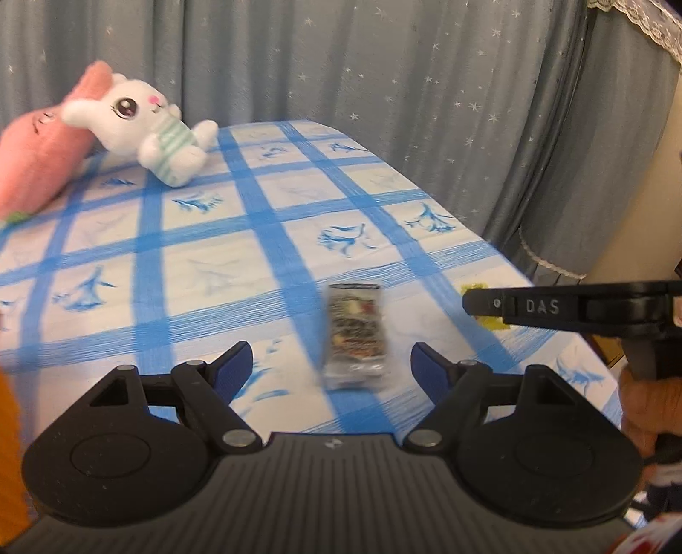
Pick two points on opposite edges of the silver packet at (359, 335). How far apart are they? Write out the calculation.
True span ≈ 3.9 cm
Edge pixels: (325, 335), (385, 335)
Apparent span = 385 − 325 = 60 px
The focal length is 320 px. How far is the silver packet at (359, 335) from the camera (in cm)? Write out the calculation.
Depth = focal length × true span ÷ apparent span = 320 × 3.9 ÷ 60 = 20.8 cm
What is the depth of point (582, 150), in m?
0.76
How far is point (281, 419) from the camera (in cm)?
17.2
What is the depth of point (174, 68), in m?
0.44
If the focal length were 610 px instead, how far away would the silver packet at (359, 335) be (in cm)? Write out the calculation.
Depth = focal length × true span ÷ apparent span = 610 × 3.9 ÷ 60 = 39.6 cm
